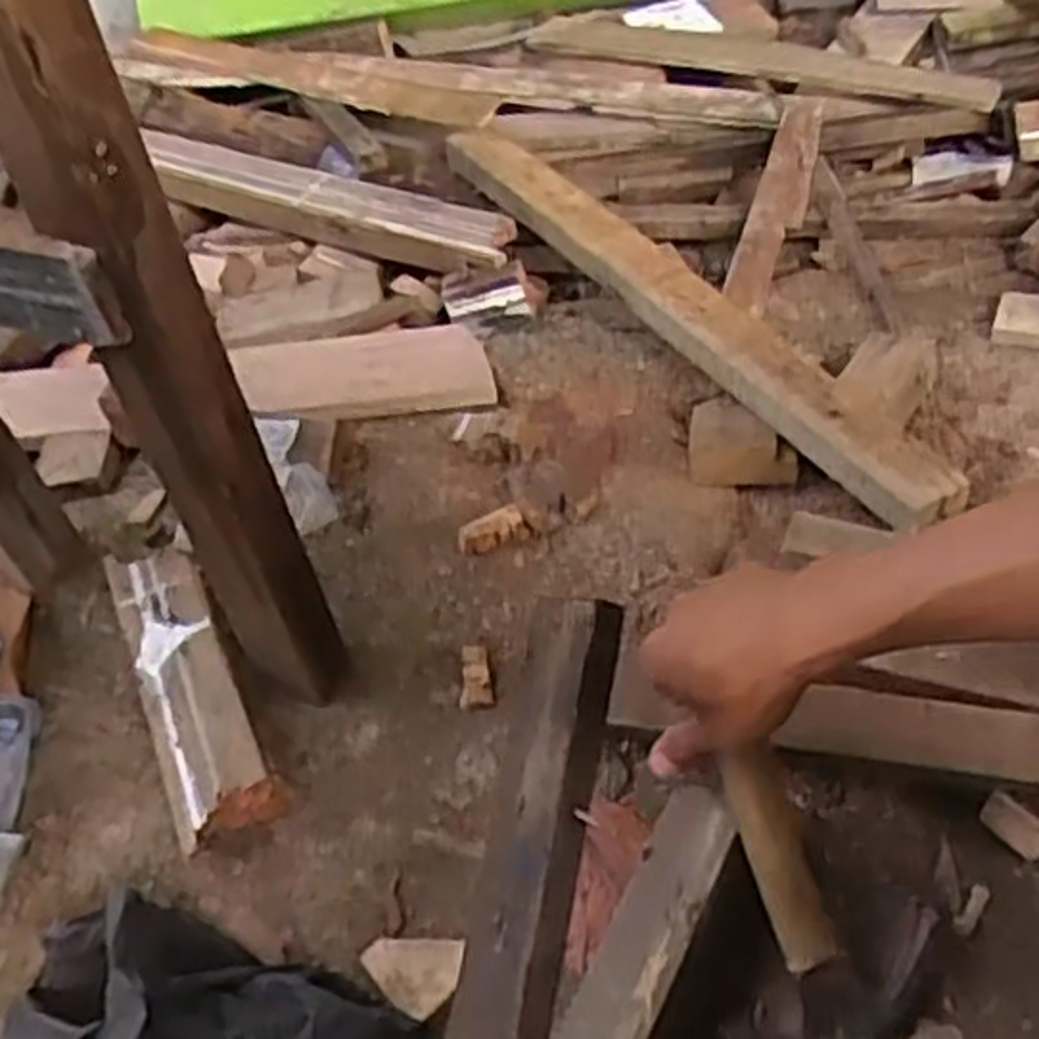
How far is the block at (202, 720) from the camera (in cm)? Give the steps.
Endpoints: (155, 550), (231, 829)
Physical size ≈ 20.0 cm
Size in pixels = √((231 − 155)² + (829 − 550)²) = 289 px
Focal length ≈ 1150 px
Depth = focal length × physical size / size in pixels = 1150 × 20.0 / 289 = 79.6 cm
